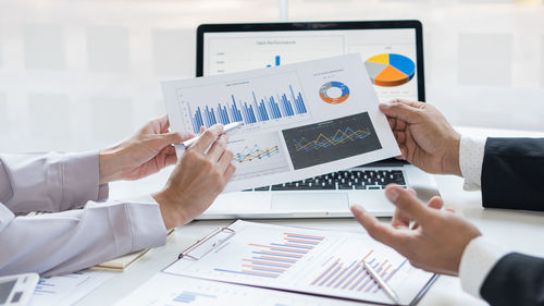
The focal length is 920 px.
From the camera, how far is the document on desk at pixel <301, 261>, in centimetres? That's 102.1 cm.
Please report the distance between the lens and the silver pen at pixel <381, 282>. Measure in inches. 37.9 in from the camera.
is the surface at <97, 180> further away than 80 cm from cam Yes.
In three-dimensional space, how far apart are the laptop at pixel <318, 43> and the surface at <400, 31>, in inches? Best guess: 5.0 in.
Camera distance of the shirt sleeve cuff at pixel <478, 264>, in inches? Looks like 35.8 in.
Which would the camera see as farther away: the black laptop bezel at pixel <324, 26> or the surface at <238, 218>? The black laptop bezel at pixel <324, 26> is the more distant one.
